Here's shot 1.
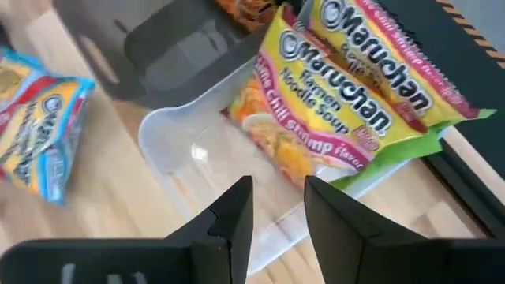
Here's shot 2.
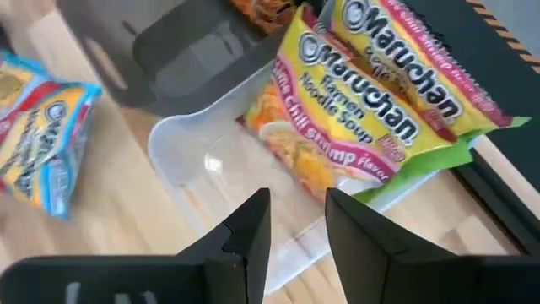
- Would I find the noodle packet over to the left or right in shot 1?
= left
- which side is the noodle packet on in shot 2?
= left
